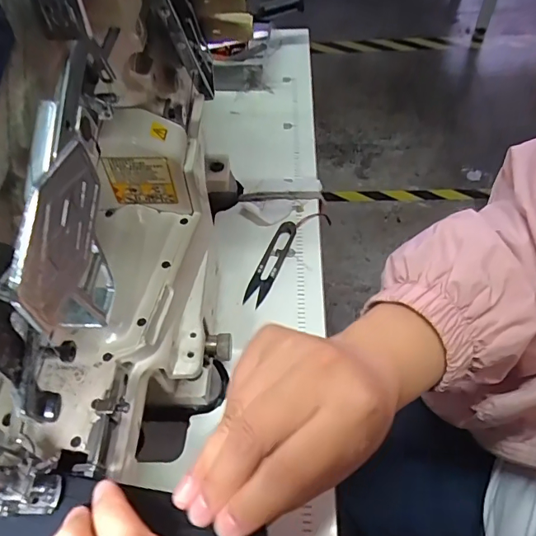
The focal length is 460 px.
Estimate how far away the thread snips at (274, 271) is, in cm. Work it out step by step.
Edge pixels: (287, 221), (243, 304)
True span: about 9.2 cm
Span in the image = sqrt((287 - 243)^2 + (304 - 221)^2) = 94 px
Depth = focal length * true span / span in the image = 460 * 9.2 / 94 = 45.0 cm
